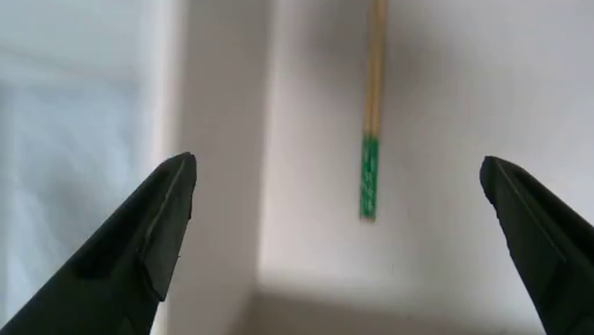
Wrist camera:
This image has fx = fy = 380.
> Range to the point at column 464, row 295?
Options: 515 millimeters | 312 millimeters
312 millimeters
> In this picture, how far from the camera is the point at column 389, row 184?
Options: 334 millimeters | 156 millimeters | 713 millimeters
334 millimeters
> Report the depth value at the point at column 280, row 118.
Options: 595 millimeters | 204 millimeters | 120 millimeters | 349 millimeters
349 millimeters
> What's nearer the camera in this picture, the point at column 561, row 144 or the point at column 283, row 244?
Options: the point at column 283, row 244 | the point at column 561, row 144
the point at column 561, row 144
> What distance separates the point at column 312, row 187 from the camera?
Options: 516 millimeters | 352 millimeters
352 millimeters
